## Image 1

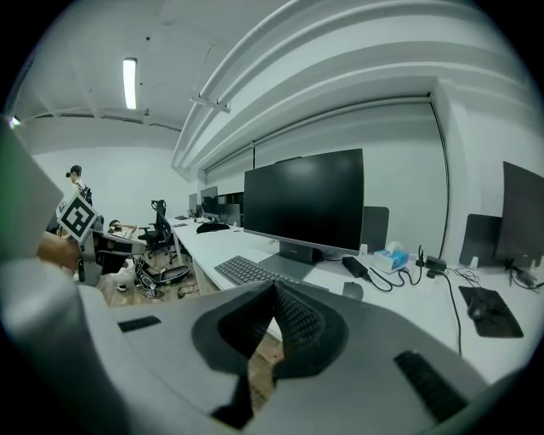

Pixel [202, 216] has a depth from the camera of 2.2 m.
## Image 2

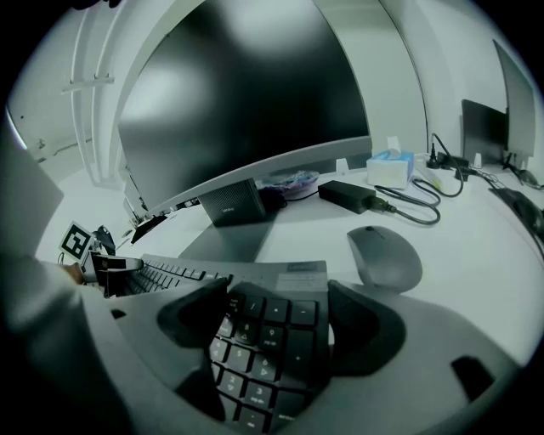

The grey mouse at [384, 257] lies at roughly 0.1 m from the camera.
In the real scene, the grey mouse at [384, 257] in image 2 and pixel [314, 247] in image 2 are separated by 0.1 m, point to point.
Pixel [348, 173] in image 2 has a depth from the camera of 0.4 m.
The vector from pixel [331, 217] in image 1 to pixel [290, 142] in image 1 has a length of 1.1 m.
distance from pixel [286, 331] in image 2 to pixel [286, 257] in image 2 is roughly 0.1 m
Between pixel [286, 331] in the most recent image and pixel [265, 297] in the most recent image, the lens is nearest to pixel [286, 331] in the most recent image.
